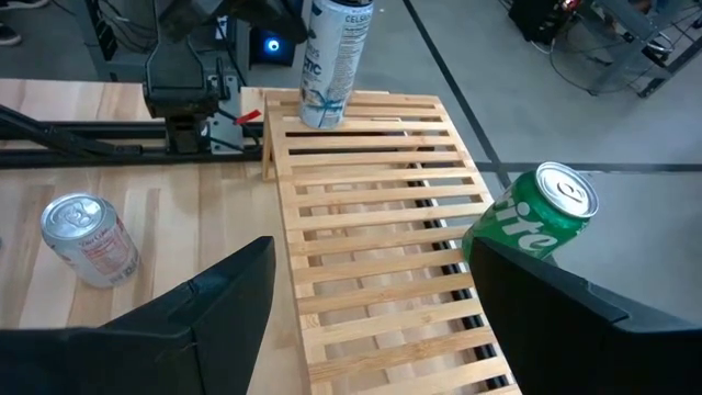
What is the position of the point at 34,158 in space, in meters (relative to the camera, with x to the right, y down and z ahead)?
(-0.436, -0.049, 0.489)

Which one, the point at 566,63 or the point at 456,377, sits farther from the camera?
the point at 566,63

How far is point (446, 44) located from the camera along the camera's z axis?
9.137ft

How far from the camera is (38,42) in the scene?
5.825ft

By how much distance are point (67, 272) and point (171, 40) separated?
1.101 ft

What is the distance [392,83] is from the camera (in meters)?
2.314

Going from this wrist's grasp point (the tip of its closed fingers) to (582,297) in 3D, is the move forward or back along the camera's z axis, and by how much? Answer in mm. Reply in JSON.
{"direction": "back", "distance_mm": 41}

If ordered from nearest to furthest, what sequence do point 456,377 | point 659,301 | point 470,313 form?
point 456,377, point 470,313, point 659,301

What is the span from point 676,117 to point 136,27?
3863 millimetres

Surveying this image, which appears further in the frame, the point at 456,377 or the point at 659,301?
the point at 659,301

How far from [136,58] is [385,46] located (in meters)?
1.645

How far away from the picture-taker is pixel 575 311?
0.065 m

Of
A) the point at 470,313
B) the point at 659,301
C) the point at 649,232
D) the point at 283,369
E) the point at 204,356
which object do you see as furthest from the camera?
the point at 649,232

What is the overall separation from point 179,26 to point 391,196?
10.00 inches

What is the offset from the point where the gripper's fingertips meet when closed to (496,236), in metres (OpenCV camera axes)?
(0.121, 0.019, 0.210)

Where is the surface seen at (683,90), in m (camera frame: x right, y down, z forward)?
(3.062, -0.949, 3.232)

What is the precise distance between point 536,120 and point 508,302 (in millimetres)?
2713

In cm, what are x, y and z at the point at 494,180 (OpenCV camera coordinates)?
(80.5, -7.8, 198.1)

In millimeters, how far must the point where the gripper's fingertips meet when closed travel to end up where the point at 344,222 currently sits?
256

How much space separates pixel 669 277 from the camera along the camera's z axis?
1.845m

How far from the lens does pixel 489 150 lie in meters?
2.125

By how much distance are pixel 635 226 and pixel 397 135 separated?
7.305 feet

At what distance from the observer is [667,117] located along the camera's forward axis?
2.876 meters

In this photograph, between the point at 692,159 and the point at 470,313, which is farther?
the point at 692,159

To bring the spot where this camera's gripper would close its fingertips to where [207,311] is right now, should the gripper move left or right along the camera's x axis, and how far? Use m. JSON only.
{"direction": "left", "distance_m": 0.036}

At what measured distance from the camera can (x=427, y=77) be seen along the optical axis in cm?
245.2

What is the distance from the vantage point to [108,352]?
0.041 meters
